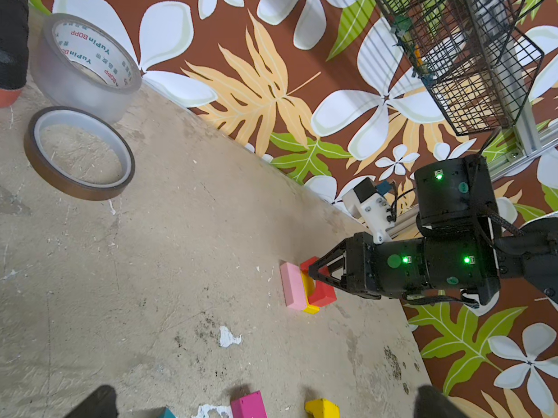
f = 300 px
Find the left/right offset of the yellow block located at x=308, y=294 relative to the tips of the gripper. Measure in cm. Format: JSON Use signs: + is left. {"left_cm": -6.7}
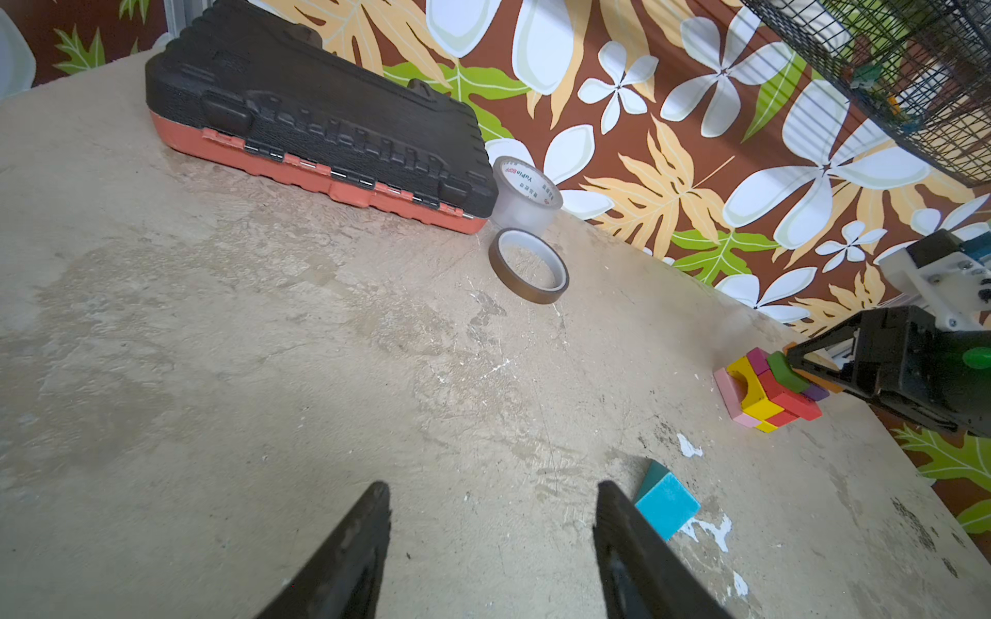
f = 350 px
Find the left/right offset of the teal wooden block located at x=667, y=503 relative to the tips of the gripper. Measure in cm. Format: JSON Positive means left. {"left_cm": -12.7}
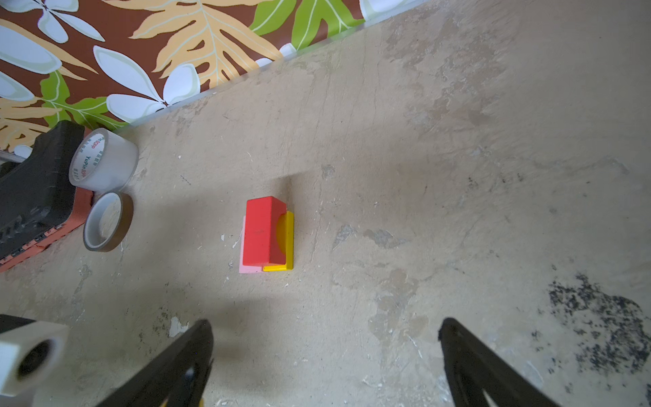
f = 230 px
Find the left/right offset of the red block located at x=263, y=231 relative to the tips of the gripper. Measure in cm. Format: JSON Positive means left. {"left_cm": 5.5}
